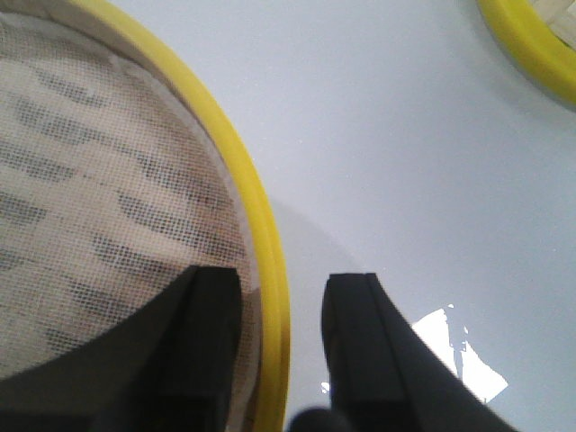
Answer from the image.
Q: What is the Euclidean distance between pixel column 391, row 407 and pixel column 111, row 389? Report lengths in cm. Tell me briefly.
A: About 4.3 cm, straight-line.
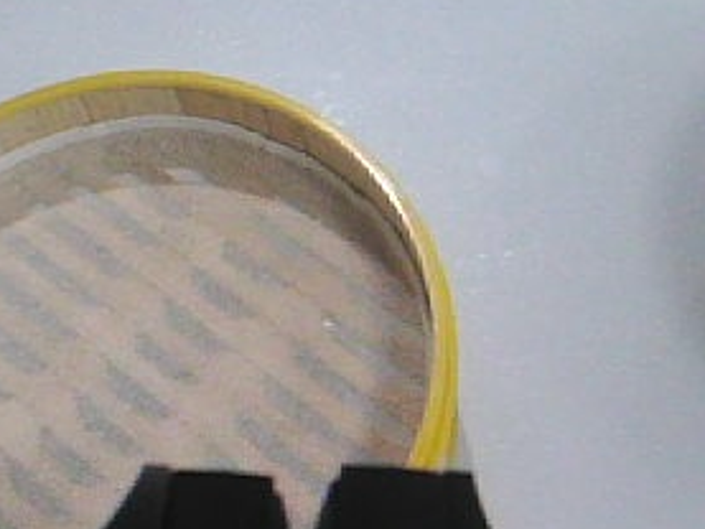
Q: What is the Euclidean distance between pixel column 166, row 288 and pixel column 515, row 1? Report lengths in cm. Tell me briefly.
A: About 20.1 cm, straight-line.
